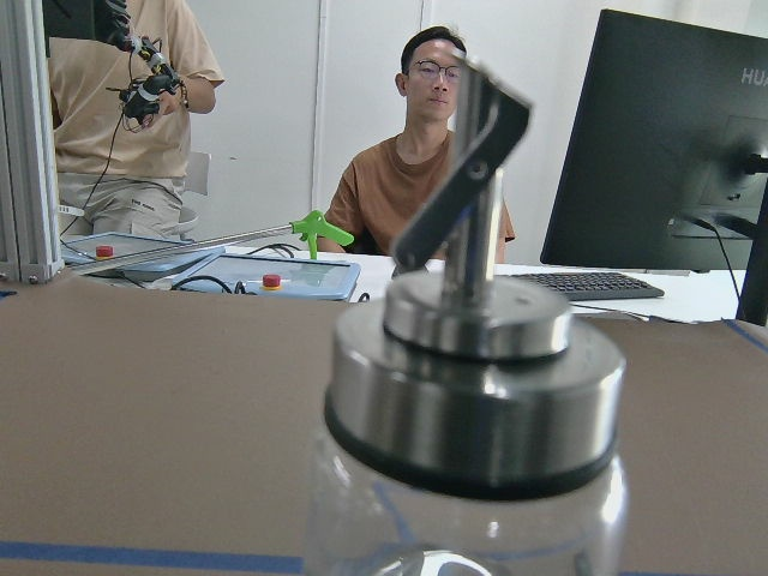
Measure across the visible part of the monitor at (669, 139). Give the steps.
Actual size ≈ 31.3 cm
Opposite edges: (645, 267), (691, 26)
Apparent size = √((691 - 645)² + (267 - 26)²) = 245 px
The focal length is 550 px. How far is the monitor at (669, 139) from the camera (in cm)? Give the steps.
Depth = focal length · actual size / apparent size = 550 · 31.3 / 245 = 70.3 cm
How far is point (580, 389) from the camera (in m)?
0.081
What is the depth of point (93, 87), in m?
1.576
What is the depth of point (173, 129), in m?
1.640
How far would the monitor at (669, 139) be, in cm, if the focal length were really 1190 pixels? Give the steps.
Depth = focal length · actual size / apparent size = 1190 · 31.3 / 245 = 152.0 cm
